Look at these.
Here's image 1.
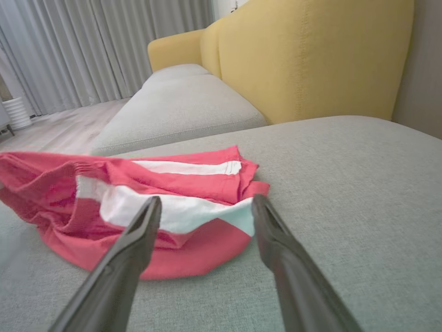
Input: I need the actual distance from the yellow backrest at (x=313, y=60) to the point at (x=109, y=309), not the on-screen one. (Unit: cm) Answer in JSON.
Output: {"value_cm": 64.4}
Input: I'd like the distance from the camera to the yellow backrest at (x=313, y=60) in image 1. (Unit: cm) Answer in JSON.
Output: {"value_cm": 57.5}
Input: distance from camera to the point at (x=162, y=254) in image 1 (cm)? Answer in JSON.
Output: {"value_cm": 18.3}
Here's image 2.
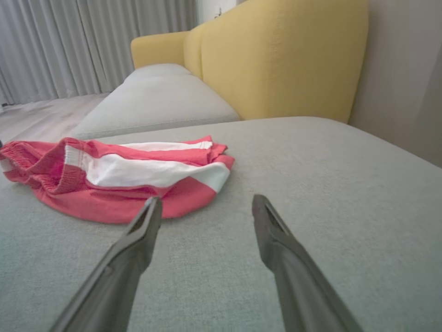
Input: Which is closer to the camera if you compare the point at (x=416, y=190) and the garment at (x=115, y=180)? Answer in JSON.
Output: {"value": "garment at (x=115, y=180)"}
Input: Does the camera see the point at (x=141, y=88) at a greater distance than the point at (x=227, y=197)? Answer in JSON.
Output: {"value": true}
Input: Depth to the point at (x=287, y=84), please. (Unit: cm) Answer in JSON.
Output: {"value_cm": 67.2}
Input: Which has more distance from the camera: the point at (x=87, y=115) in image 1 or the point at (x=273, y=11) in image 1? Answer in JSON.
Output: {"value": "point at (x=87, y=115) in image 1"}
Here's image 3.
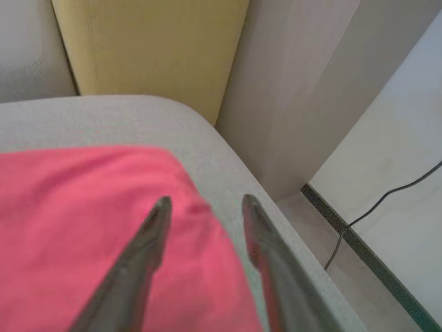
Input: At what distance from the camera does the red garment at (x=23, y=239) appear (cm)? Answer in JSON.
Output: {"value_cm": 15.4}
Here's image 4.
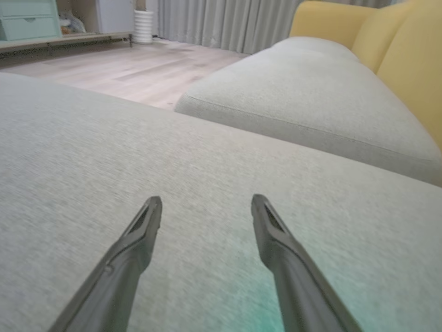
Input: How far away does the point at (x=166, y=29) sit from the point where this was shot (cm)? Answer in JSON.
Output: {"value_cm": 356.4}
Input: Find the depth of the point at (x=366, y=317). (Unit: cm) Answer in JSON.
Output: {"value_cm": 10.2}
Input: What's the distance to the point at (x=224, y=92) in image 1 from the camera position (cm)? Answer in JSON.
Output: {"value_cm": 92.9}
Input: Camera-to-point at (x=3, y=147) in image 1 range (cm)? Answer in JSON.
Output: {"value_cm": 210.5}
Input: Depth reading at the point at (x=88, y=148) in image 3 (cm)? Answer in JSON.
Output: {"value_cm": 21.9}
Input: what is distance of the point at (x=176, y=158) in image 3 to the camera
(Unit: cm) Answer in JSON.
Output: {"value_cm": 24.5}
